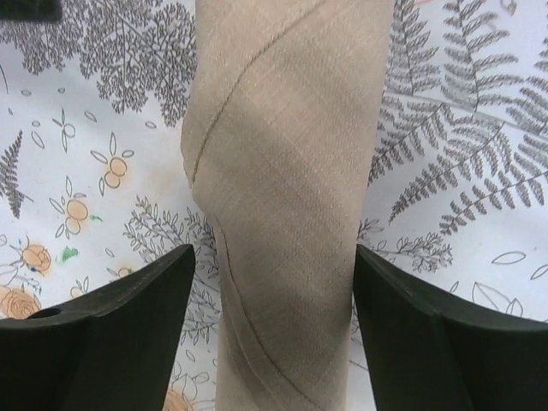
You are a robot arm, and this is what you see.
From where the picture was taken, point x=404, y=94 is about 134 millimeters away.
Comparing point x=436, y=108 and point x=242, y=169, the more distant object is point x=436, y=108.
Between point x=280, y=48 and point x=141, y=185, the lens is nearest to point x=280, y=48.
